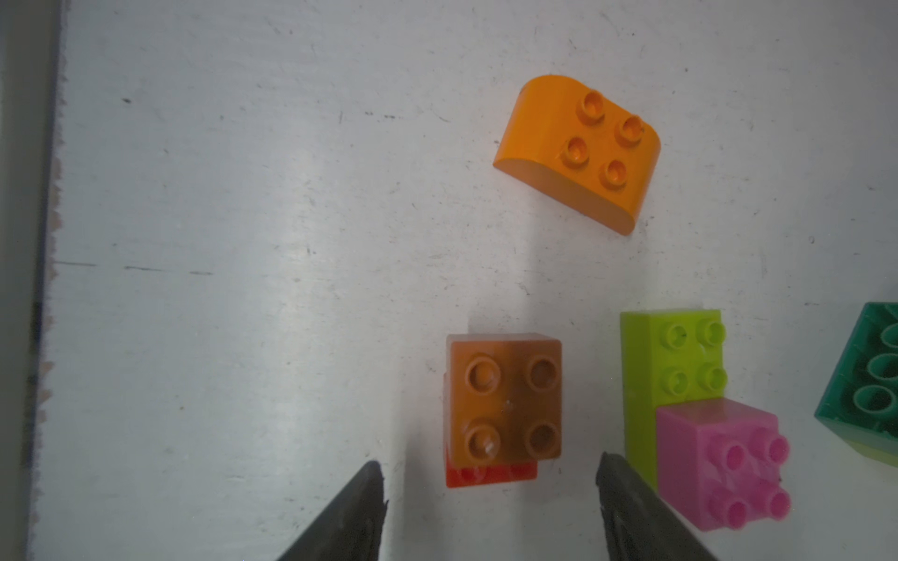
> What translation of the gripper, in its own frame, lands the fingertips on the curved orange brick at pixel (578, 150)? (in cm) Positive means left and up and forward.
(-3.5, 8.0, 6.2)
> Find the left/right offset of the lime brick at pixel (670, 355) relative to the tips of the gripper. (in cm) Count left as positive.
-7.2
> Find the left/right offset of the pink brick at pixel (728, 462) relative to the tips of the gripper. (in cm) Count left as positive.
-8.0
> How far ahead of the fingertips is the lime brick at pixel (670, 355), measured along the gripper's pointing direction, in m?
0.036
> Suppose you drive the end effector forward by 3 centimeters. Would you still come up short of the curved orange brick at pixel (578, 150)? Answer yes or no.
yes
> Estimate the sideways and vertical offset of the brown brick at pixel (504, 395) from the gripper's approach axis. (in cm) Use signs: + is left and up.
(-0.6, 2.1)
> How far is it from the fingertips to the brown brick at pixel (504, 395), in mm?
23
